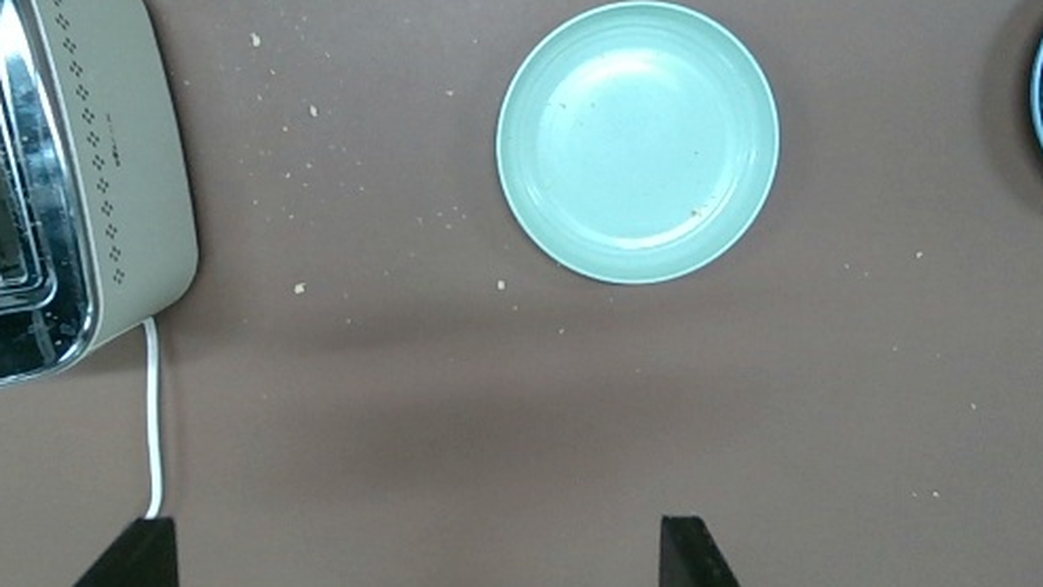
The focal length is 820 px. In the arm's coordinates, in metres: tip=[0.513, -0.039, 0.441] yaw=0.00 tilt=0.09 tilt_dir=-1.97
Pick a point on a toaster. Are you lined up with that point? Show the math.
Toaster: pixel (5, 153)
Spot straight below the gripper: (480, 207)
Offset right in the picture ≈ -0.239 m
Offset up in the picture ≈ 0.061 m
Picture right, in the arm's axes = (cos(yaw), sin(yaw)) = (cos(0.00), sin(0.00)) = (1.000, 0.000)
Picture up, in the arm's axes = (-sin(yaw), cos(yaw)) = (0.000, 1.000)
Move = offset right × picture right + offset up × picture up = -0.239 × (1.000, 0.000) + 0.061 × (0.000, 1.000) = (-0.239, 0.061) m
Goal = tip + move = (0.513, -0.039) + (-0.239, 0.061) = (0.274, 0.022) m
Length of the move = √((-0.239)² + 0.061²) = 0.247 m
Lined up (within 0.02 m)? 0.247 ≥ 0.02, so no
